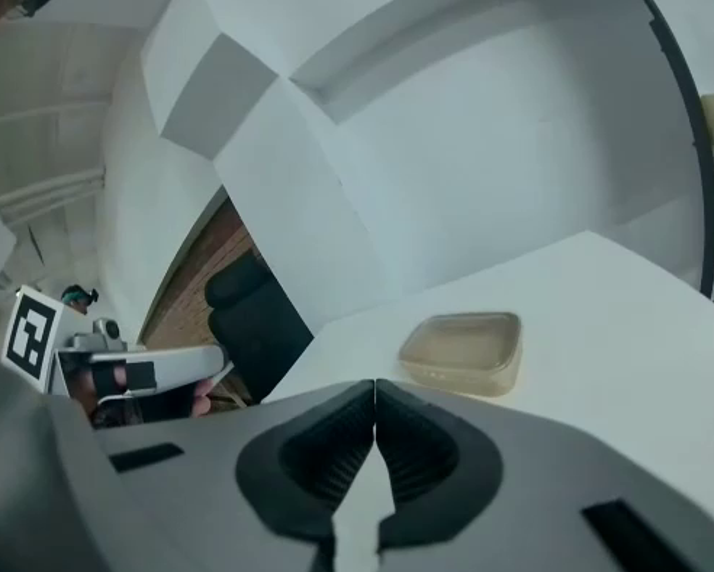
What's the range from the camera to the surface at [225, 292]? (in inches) roughly 35 in
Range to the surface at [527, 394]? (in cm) roughly 19 cm
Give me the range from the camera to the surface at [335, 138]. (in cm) roughly 58 cm
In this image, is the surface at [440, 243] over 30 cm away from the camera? yes
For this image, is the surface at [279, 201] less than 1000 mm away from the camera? yes
